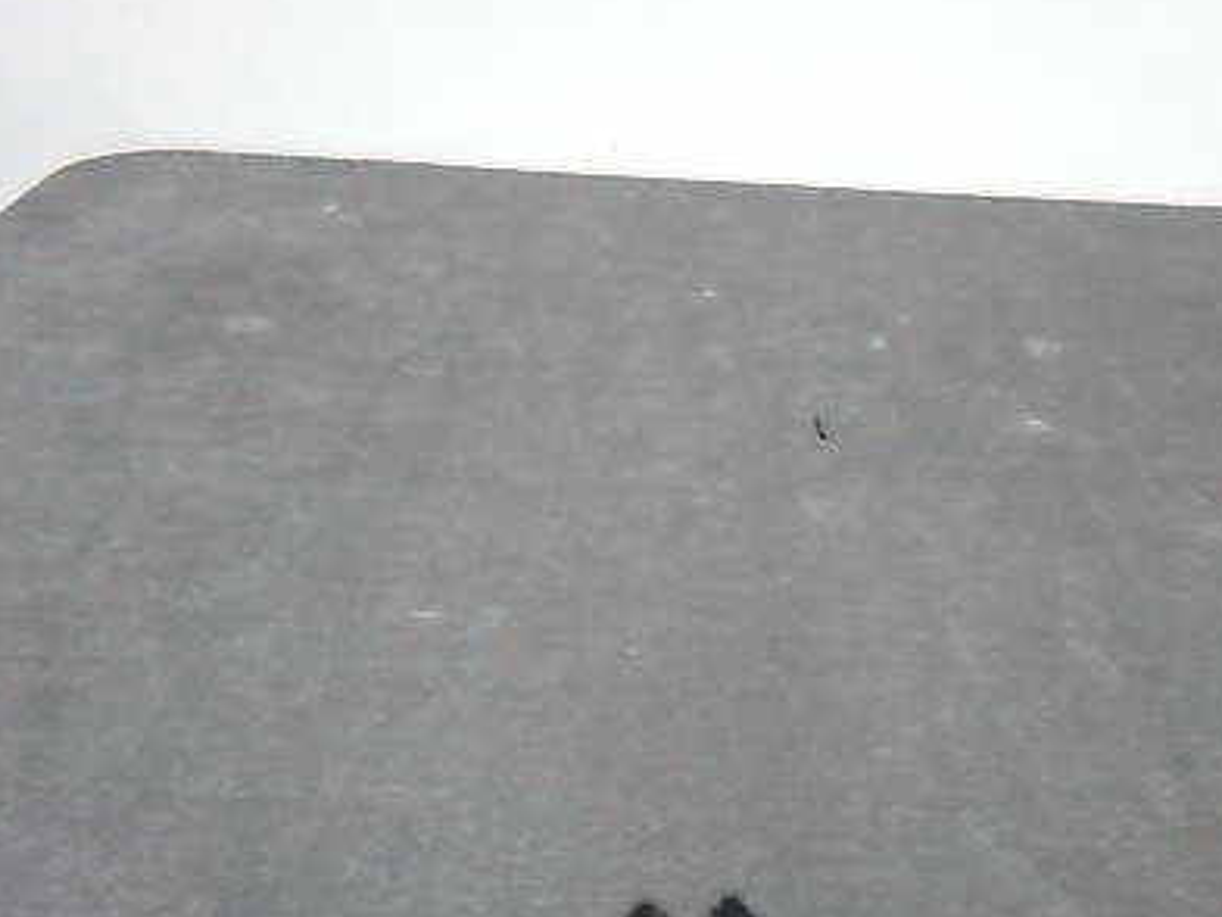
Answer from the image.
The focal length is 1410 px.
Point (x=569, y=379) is 0.000 meters above the table.
